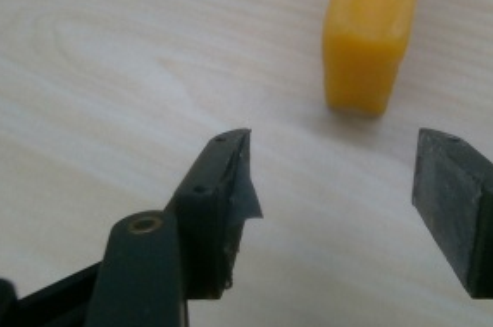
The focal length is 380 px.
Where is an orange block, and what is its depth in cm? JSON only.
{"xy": [374, 9], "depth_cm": 13.6}
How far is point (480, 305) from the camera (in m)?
0.16
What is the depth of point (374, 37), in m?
0.13
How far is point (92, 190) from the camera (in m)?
0.18
